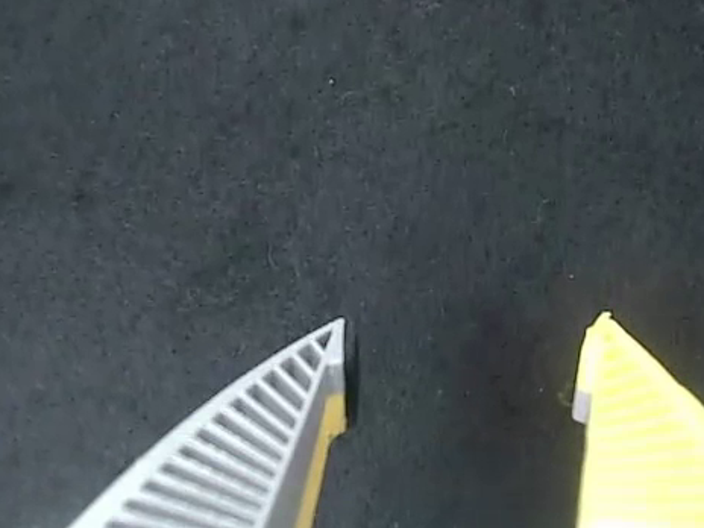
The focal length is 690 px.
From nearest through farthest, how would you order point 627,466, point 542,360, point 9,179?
point 627,466, point 542,360, point 9,179

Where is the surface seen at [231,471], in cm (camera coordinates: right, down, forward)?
(-1.6, 2.7, 9.4)

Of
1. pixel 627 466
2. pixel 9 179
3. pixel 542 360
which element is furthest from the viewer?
pixel 9 179

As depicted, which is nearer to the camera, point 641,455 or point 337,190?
point 641,455

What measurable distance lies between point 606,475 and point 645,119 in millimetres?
109

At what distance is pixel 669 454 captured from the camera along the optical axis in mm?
87

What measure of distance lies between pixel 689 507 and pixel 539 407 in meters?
0.083

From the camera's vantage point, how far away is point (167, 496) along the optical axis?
0.089 metres

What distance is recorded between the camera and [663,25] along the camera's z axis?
6.59 inches

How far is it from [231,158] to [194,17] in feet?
0.132

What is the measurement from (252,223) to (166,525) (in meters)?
0.098

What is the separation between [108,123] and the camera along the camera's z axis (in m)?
0.183

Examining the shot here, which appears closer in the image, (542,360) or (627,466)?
(627,466)

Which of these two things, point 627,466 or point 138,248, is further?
point 138,248

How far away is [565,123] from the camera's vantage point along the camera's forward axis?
16.8 centimetres

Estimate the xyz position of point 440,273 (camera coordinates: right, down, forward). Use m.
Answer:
(0.022, 0.002, 0.167)

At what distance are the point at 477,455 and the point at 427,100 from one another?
0.286ft

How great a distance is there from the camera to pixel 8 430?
17.5cm

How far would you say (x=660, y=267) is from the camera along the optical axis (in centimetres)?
16.1

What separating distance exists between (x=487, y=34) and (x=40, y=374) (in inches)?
5.52

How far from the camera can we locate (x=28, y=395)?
17.5 centimetres

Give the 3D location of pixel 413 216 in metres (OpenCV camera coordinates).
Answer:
(0.015, -0.012, 0.170)

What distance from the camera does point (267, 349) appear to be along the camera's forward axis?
0.557ft
